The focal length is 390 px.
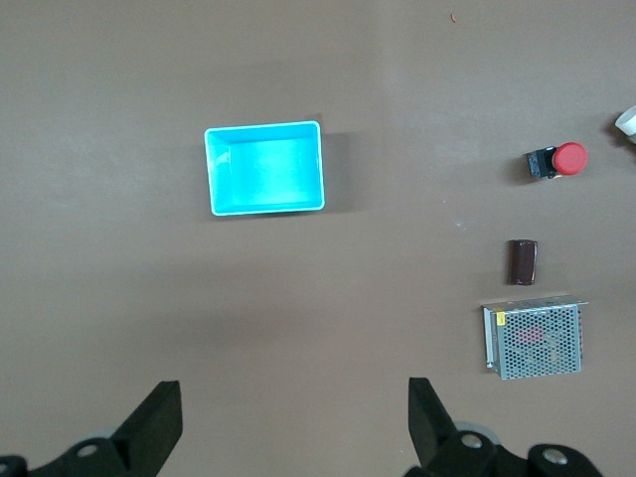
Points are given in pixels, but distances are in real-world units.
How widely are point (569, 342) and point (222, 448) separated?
1.786ft

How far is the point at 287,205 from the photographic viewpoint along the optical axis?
1.767 feet

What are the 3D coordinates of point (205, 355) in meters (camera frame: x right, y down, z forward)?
(-0.178, 0.173, 0.591)

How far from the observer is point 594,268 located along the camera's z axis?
547mm

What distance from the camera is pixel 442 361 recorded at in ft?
1.89

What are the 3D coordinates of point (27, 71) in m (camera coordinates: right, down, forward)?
(-0.419, -0.245, 0.546)

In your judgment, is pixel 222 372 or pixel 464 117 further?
pixel 222 372

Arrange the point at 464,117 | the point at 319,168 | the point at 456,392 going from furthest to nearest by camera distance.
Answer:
the point at 456,392 > the point at 464,117 > the point at 319,168

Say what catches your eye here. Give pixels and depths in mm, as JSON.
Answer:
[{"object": "red button", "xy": [568, 158], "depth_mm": 459}, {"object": "cyan-blue box", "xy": [266, 208], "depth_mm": 526}]

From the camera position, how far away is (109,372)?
603mm

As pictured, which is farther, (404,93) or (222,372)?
(222,372)

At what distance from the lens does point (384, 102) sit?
1.738 ft

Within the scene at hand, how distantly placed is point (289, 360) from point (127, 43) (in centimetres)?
51.2

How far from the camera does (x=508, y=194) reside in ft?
1.77

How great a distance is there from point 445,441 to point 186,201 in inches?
20.49

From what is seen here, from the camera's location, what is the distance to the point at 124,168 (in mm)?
558

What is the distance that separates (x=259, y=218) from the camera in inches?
22.01

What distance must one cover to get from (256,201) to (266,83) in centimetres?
16.3
